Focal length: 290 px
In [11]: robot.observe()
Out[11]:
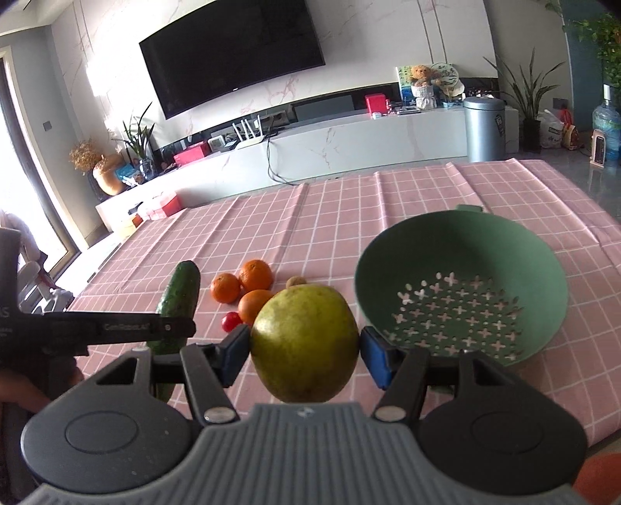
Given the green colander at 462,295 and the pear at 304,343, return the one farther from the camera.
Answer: The green colander
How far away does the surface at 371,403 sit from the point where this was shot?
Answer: 23.1 cm
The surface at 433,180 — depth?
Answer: 53.1 cm
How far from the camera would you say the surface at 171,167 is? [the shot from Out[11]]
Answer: 204.0 cm
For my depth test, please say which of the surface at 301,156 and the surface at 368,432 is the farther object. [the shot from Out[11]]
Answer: The surface at 301,156
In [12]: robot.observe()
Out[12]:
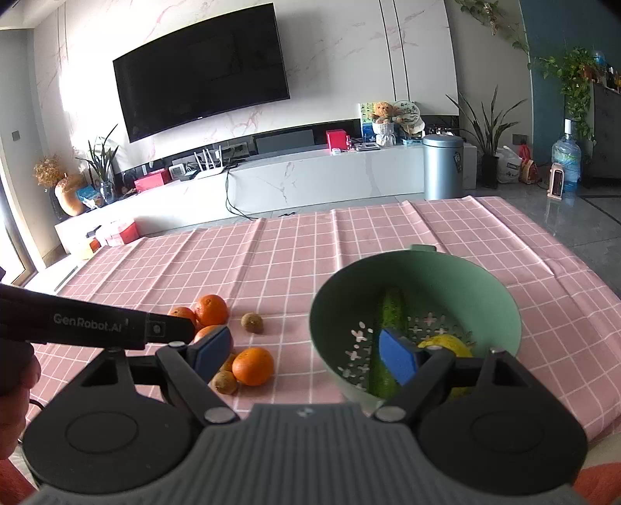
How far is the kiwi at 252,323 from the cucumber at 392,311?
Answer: 17.0 cm
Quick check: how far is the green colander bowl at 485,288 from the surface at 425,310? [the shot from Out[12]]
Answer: 8.4 cm
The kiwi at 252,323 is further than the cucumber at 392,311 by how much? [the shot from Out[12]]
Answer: 7.0 cm
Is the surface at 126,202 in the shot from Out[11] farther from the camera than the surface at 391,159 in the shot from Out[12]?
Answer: Yes
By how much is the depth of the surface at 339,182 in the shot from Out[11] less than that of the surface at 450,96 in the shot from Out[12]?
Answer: 101.1 cm
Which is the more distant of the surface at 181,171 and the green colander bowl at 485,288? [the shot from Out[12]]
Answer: The surface at 181,171
